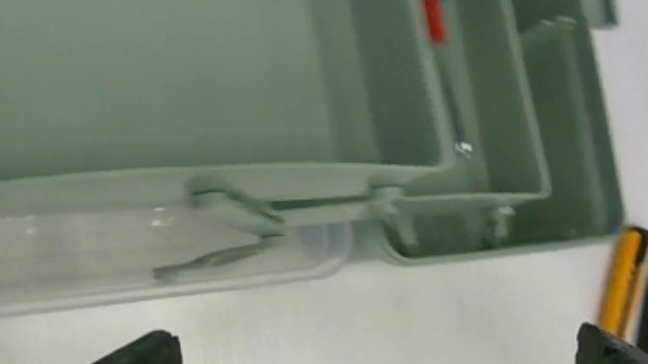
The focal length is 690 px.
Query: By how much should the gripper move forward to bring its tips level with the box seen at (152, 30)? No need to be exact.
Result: Roughly 138 mm
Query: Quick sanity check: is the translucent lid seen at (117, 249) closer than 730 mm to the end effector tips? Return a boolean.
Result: True
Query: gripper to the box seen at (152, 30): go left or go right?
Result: Left
